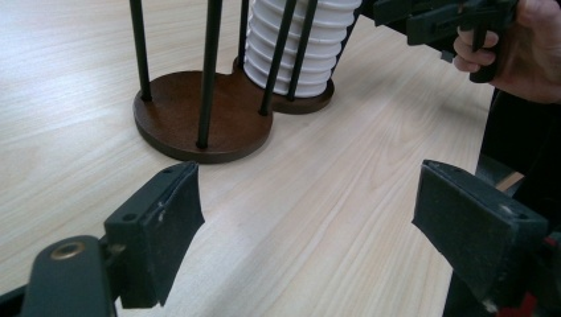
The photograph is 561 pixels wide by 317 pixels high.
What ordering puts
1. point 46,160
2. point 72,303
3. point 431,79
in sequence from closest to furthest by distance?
1. point 72,303
2. point 46,160
3. point 431,79

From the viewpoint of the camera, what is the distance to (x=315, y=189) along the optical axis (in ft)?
0.694

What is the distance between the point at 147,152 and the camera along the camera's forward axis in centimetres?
19.8

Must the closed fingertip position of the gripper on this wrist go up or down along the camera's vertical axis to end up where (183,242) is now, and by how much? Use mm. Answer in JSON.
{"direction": "down", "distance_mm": 18}

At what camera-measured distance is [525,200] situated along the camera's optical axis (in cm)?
43.1

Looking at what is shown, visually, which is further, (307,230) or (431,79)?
(431,79)

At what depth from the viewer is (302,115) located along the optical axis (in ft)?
0.895

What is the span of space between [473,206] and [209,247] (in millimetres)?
132

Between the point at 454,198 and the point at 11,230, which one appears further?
the point at 11,230

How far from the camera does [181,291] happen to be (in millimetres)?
143

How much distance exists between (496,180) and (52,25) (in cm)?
182.6

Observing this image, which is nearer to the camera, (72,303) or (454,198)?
(72,303)

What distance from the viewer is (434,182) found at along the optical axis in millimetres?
84

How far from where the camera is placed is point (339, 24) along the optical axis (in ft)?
0.748

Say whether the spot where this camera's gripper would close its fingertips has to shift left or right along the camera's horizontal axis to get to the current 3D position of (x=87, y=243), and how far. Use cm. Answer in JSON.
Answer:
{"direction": "left", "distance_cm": 5.2}

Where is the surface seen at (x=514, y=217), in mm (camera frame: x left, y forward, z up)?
(-51, 62, -13)

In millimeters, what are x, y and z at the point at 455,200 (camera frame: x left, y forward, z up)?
(-47, 76, -11)

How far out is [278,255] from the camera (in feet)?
0.551

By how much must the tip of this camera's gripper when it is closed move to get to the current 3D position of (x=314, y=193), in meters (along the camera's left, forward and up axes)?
(-0.015, 0.095, -0.018)

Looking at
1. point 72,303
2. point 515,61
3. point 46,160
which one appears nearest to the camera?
point 72,303

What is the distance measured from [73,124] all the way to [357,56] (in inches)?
13.99

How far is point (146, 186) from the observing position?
8.2 centimetres

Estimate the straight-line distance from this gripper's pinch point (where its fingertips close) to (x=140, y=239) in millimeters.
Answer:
65

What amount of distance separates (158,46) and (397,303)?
0.312 metres

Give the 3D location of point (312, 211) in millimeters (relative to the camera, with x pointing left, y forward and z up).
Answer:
(-22, 197, -36)

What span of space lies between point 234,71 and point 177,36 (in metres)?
0.105

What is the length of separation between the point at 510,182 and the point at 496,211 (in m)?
1.752
